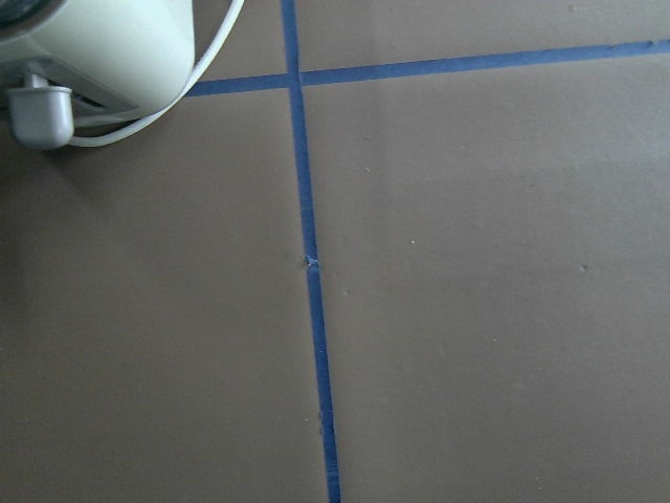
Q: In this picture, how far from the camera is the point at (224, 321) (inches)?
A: 14.3 inches.
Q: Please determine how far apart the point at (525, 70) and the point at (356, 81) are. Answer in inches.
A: 4.9 inches.
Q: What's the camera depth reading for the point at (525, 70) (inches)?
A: 14.0 inches.
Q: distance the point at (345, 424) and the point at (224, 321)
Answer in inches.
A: 4.8 inches.
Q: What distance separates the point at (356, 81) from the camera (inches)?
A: 13.9 inches.
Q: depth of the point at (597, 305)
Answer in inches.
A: 14.7 inches.
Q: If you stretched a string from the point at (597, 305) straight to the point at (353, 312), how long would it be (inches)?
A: 7.4 inches.
